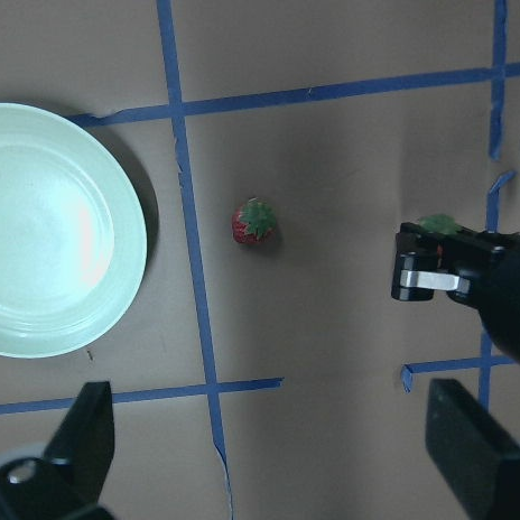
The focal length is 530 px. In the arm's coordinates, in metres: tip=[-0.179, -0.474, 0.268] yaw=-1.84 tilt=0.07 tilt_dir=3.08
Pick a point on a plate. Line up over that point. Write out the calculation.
Plate: at (16, 238)
Spot straight below the gripper: (248, 233)
Offset right in the image ≈ -0.183 m
Offset up in the image ≈ -0.006 m
Image right, in the arm's axes = (cos(yaw), sin(yaw)) = (cos(-1.84), sin(-1.84)) = (-0.266, -0.964)
Image up, in the arm's axes = (-sin(yaw), cos(yaw)) = (0.964, -0.266)
Move = offset right · image right + offset up · image up = -0.183 · (-0.266, -0.964) + (-0.006) · (0.964, -0.266) = (0.043, 0.178) m
Goal = tip + move = (-0.179, -0.474) + (0.043, 0.178) = (-0.136, -0.296) m
Distance to move = √(0.043² + 0.178²) = 0.183 m
Lined up before moving (within 0.02 m)? 0.183 ≥ 0.02, so no
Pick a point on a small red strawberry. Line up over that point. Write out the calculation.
Small red strawberry: at (252, 221)
Spot straight below the gripper: (248, 233)
Offset right in the image ≈ 0.003 m
Offset up in the image ≈ 0.008 m
Image right, in the arm's axes = (cos(yaw), sin(yaw)) = (cos(-1.84), sin(-1.84)) = (-0.266, -0.964)
Image up, in the arm's axes = (-sin(yaw), cos(yaw)) = (0.964, -0.266)
Move = offset right · image right + offset up · image up = 0.003 · (-0.266, -0.964) + 0.008 · (0.964, -0.266) = (0.007, -0.005) m
Goal = tip + move = (-0.179, -0.474) + (0.007, -0.005) = (-0.172, -0.479) m
Distance to move = √(0.007² + (-0.005)²) = 0.009 m
Lined up before moving (within 0.02 m)? 0.009 < 0.02, so yes
